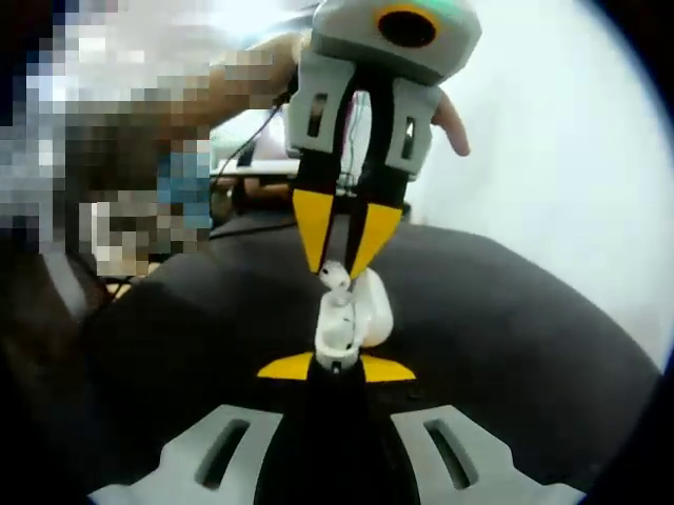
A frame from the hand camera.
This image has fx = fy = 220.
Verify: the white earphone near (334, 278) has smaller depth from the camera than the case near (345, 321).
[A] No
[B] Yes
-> [A]
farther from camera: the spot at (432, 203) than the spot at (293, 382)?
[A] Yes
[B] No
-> [A]
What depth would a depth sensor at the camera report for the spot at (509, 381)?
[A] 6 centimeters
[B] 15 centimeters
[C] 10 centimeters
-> [C]
